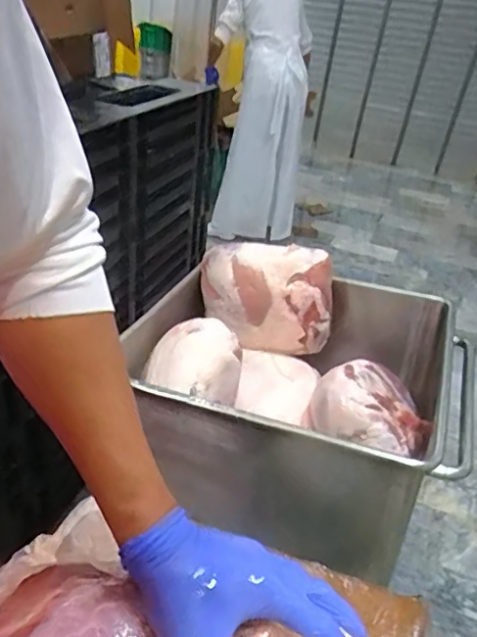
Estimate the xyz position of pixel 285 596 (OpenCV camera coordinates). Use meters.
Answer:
(0.032, 0.190, 0.364)

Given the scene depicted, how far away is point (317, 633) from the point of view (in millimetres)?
356

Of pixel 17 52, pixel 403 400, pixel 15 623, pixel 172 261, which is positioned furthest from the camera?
pixel 172 261

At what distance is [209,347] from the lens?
1.125m

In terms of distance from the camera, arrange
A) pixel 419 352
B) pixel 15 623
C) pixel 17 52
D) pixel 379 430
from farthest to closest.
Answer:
pixel 419 352 → pixel 379 430 → pixel 15 623 → pixel 17 52

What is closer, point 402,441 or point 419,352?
point 402,441

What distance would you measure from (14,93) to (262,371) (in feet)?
3.529

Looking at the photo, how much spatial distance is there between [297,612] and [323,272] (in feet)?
3.291

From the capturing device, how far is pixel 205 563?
14.29 inches

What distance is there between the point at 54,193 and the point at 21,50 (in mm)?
83

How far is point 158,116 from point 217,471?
1.210m

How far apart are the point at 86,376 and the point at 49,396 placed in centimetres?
2.9

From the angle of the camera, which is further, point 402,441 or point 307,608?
point 402,441

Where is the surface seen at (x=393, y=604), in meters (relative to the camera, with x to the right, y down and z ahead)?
(0.159, 0.293, 0.547)

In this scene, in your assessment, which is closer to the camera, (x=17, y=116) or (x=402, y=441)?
(x=17, y=116)

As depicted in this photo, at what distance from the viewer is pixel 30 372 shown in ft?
1.227

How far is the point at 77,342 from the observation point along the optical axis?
377 mm

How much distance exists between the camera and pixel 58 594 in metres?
0.373

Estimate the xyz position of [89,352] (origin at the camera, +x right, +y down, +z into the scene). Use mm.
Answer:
(-104, 24, 380)

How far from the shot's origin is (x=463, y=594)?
4.464 feet

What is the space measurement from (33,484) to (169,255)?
0.982m

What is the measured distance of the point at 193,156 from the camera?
1.792 metres

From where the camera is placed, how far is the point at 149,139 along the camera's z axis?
1.770 meters
